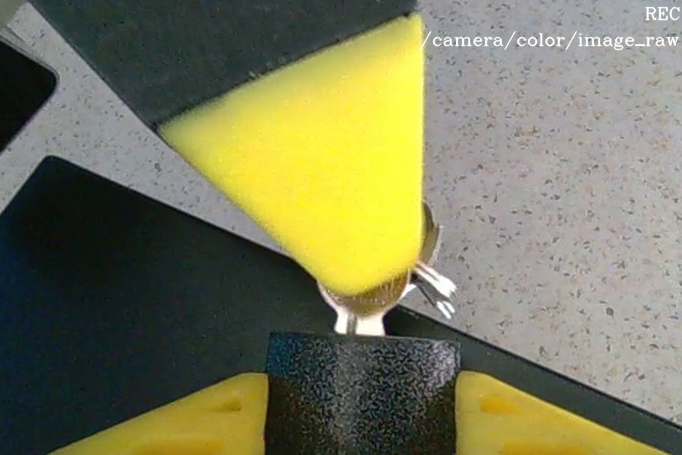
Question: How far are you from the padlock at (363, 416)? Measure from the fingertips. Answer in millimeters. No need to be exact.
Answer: 9 millimeters

